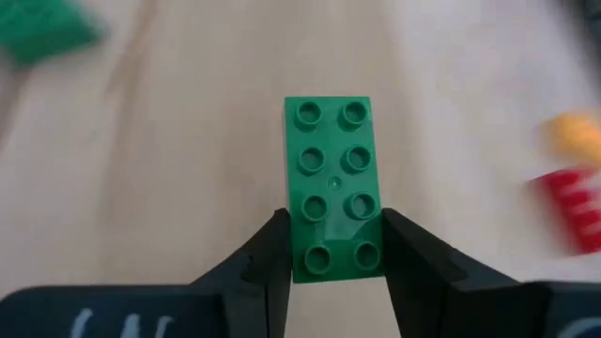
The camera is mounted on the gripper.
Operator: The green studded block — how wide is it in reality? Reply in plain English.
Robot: I'd say 2.9 centimetres.
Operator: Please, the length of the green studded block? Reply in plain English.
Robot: I'd put the green studded block at 5.8 centimetres.
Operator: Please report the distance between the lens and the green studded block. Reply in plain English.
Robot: Maybe 9.6 centimetres.
